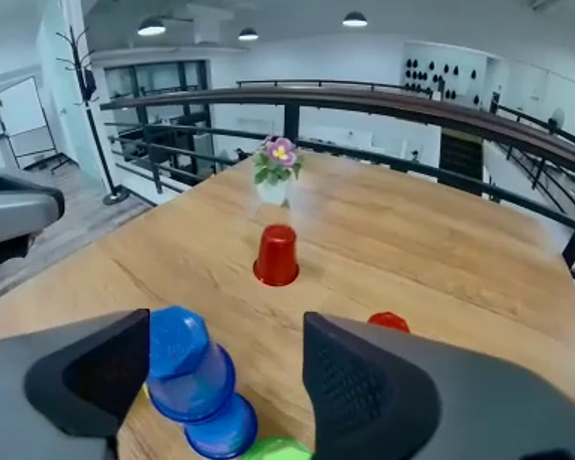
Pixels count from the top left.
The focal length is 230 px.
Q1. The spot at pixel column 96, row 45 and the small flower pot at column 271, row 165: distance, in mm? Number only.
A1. 5193

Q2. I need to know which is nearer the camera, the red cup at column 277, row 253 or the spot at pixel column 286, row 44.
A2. red cup at column 277, row 253

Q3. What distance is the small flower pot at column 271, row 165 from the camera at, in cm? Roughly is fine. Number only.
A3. 44

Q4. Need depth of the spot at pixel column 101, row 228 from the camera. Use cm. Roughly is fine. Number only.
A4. 154

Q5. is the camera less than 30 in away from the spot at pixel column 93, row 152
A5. no

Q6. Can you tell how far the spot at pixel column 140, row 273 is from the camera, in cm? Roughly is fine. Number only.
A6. 33

